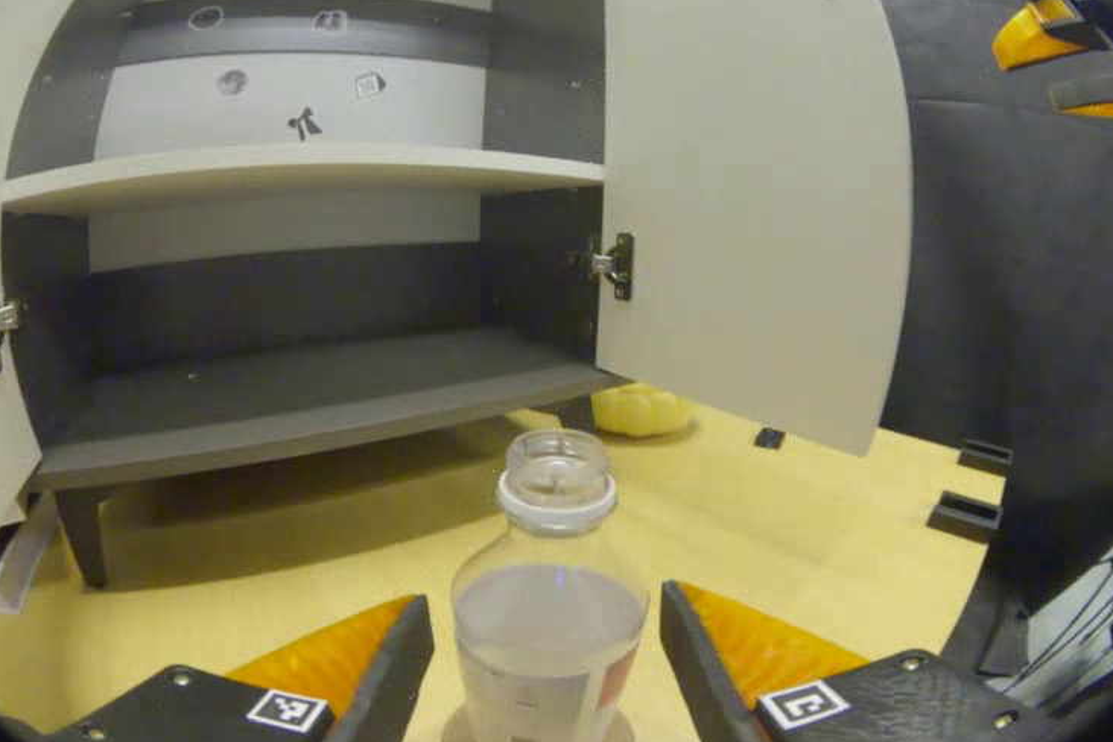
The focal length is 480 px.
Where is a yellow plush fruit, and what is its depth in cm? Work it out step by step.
Location: (633, 409)
Edge pixels: (593, 410), (691, 410)
Size in the image = 691 - 593 = 98 px
Actual size ~ 12.2 cm
Depth = focal length * actual size / size in the image = 480 * 12.2 / 98 = 59.8 cm
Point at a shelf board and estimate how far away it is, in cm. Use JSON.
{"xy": [181, 174], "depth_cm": 22.3}
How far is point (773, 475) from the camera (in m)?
0.502
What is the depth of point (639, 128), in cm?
37.5
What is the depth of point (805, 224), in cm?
27.6
